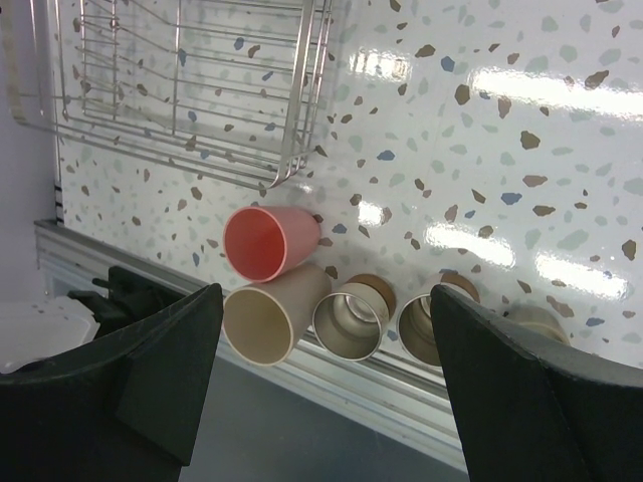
The pink cup is located 32 centimetres from the end effector's fingertips.
Looking down the gripper's axis, the fingertips are behind the beige tumbler seen at (x=268, y=315) by 15 centimetres.
To grasp the beige tumbler seen at (x=268, y=315), the jaws have to slide left.
